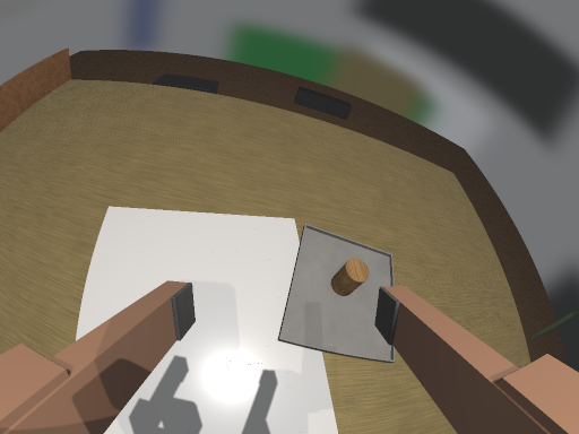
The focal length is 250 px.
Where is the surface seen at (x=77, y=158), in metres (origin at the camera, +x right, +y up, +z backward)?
(-0.505, 0.139, -0.430)

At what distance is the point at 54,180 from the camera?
375mm

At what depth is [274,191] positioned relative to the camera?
0.541 metres

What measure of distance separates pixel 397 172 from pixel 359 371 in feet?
2.121

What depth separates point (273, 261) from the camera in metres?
0.426

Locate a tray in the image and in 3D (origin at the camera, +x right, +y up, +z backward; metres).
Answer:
(331, 311), at (0.071, -0.157, -0.391)

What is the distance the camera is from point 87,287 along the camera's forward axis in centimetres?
28.7

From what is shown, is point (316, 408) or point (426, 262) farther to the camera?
point (426, 262)

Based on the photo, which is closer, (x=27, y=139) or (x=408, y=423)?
(x=408, y=423)

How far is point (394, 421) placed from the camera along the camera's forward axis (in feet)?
0.928

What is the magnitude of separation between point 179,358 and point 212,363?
0.151 ft

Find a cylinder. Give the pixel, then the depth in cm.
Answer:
[350, 277], 37.6 cm

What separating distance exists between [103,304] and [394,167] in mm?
866

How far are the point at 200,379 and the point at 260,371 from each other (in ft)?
0.277

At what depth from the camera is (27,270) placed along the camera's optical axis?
0.821 feet

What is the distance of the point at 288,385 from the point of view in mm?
296

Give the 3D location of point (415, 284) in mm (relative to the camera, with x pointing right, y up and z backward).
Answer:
(276, -147, -484)

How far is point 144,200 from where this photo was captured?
424 mm

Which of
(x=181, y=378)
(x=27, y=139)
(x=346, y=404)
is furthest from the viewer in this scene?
(x=27, y=139)
